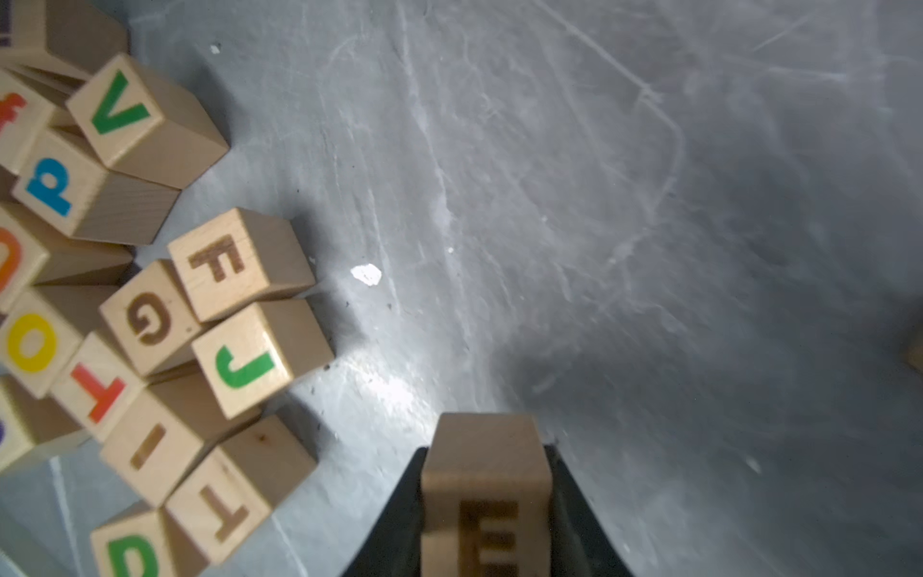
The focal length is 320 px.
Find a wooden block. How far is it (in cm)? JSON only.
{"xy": [485, 479], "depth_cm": 7.0}
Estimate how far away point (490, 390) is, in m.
0.139
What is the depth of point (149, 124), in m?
0.119
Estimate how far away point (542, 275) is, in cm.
13.7
